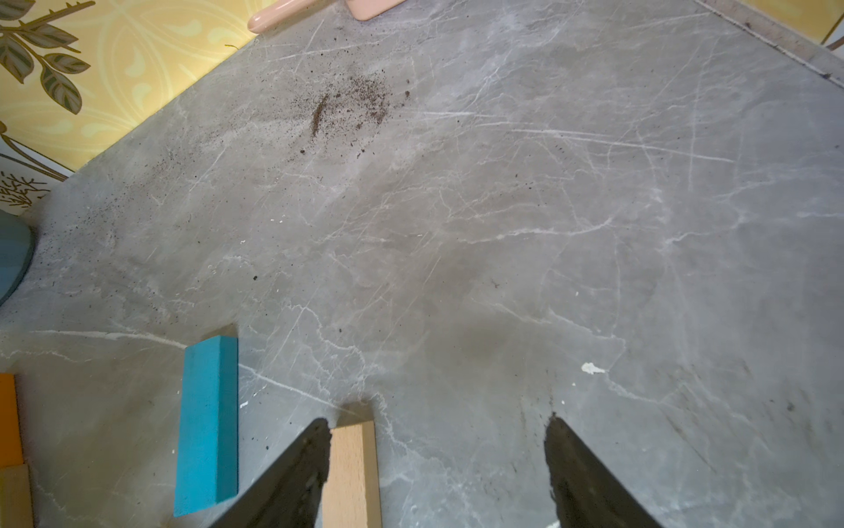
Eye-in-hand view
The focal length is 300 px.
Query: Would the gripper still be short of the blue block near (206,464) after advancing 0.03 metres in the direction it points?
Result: Yes.
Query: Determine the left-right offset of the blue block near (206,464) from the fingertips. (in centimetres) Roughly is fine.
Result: left 13
